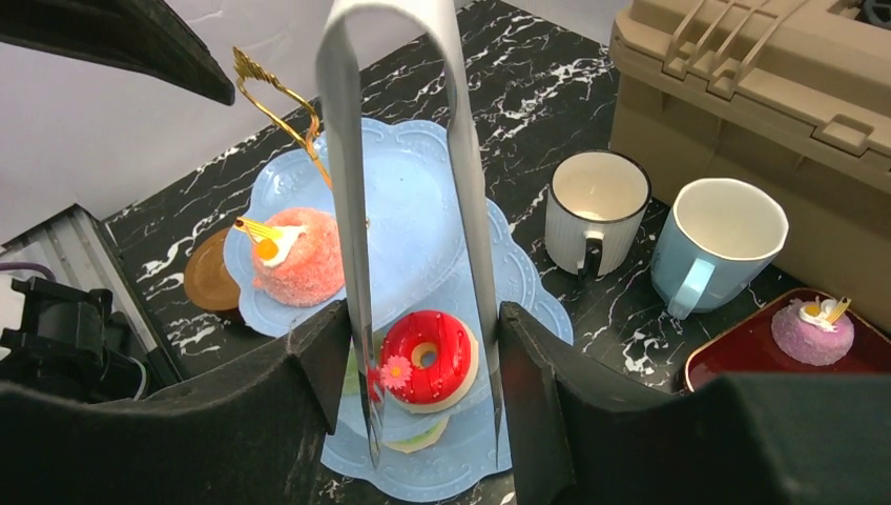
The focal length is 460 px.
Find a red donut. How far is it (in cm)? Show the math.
Position in the image: (428, 331)
Endpoints: (430, 310), (430, 412)
Apparent size = 412 - 310 = 102 px
Actual size ≈ 6.5 cm
Distance = focal length × actual size / apparent size = 460 × 6.5 / 102 = 29.3 cm
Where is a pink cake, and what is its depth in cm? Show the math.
Position in the image: (305, 281)
Endpoints: (295, 208), (300, 305)
Apparent size = √((300 - 295)² + (305 - 208)²) = 97 px
Actual size ≈ 5.2 cm
Distance = focal length × actual size / apparent size = 460 × 5.2 / 97 = 24.7 cm
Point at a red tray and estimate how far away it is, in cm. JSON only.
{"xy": [741, 351], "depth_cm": 40.1}
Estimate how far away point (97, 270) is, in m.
0.544
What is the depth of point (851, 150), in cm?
30.0
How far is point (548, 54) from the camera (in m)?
0.686
